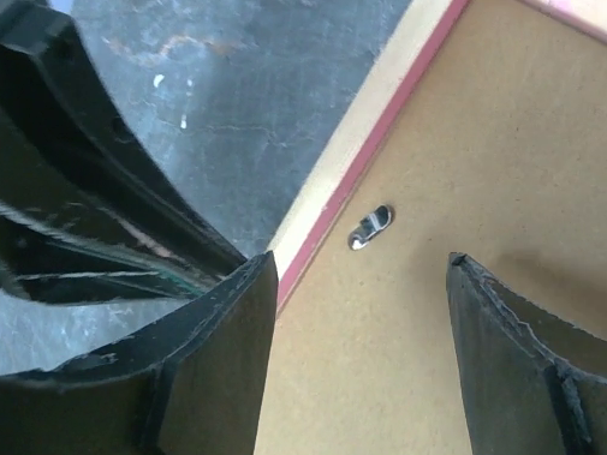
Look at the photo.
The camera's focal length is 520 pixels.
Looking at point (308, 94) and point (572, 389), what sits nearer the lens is point (572, 389).
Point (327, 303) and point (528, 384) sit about 13 cm from each other.
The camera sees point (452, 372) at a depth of 16 cm.
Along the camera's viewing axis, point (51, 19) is 16 cm out.
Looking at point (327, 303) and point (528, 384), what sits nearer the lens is point (528, 384).
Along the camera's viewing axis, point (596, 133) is 14 cm out.
